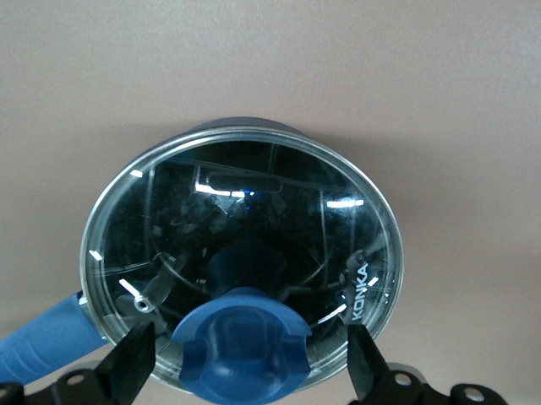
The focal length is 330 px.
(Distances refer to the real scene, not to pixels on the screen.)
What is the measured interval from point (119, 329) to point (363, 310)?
5.56 inches

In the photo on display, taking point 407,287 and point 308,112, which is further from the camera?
point 407,287

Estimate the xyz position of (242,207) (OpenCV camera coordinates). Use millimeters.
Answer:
(-17, 1, 181)

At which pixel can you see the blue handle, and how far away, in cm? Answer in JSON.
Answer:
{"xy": [42, 338], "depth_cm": 18.8}

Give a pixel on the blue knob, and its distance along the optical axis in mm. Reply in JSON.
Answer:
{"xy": [241, 338], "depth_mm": 139}

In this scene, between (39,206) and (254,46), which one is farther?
(39,206)

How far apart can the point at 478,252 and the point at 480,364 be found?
5.47 inches

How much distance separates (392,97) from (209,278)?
0.174m

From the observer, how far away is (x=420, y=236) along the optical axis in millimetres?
273

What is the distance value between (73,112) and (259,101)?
126 millimetres

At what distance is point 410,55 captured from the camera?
219 mm

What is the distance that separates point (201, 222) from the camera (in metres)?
0.181

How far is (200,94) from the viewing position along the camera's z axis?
0.221m

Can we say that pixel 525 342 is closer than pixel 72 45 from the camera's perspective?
No

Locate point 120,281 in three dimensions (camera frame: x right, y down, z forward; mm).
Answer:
(-83, 41, 178)

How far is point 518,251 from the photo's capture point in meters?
0.285

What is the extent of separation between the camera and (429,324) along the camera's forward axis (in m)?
0.311

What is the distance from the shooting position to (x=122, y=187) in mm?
158

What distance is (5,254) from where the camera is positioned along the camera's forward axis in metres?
0.256
